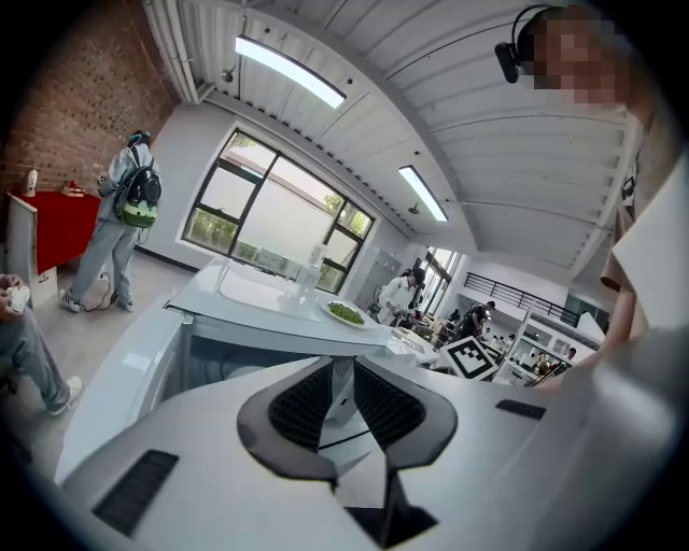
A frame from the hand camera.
The point at column 376, row 231 has a depth from the camera of 382 cm.
Measured in 3D, the distance from the point at column 238, row 153 to the point at column 459, row 186 is 365 cm.
Comparing the point at column 283, row 168 and the point at column 459, row 186, the more distant object is the point at column 283, row 168.
Measured point to point, the point at column 236, row 228 and the point at column 283, row 168 are 146 cm apart.
